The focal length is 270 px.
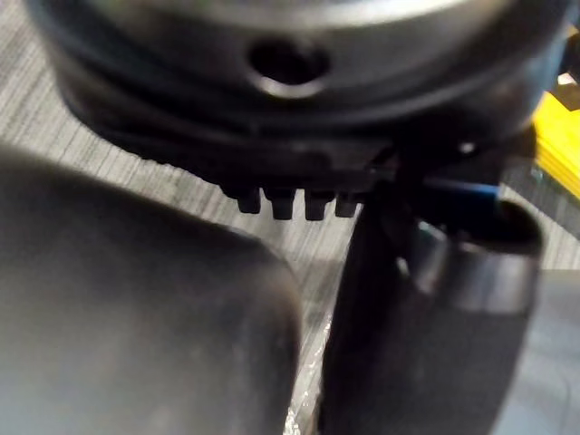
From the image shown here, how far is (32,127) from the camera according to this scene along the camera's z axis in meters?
0.534

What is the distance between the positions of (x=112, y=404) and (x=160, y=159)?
5.7 cm

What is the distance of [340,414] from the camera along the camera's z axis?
66mm

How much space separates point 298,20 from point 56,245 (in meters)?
0.076

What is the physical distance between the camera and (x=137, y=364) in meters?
0.066

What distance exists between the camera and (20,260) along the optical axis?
0.062 metres

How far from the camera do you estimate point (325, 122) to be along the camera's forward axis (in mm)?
47

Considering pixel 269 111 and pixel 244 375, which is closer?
pixel 269 111

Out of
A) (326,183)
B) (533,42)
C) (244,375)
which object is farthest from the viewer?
(244,375)

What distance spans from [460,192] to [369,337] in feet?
0.111

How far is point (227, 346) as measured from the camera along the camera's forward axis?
0.093m

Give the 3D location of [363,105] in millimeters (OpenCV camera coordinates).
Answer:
(10, -20, 44)

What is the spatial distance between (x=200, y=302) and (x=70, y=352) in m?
0.037

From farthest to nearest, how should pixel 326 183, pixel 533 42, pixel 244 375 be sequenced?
1. pixel 244 375
2. pixel 326 183
3. pixel 533 42

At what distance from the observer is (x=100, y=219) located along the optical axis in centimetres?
7.7

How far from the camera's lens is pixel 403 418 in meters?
0.056

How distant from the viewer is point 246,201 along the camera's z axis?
4.71 inches

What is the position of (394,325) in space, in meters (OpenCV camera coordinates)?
(0.018, 0.018, 0.052)

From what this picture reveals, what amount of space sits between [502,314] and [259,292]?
0.080m

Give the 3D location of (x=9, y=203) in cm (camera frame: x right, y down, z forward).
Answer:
(-7.4, -0.7, 6.7)

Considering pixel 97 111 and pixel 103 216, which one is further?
pixel 103 216
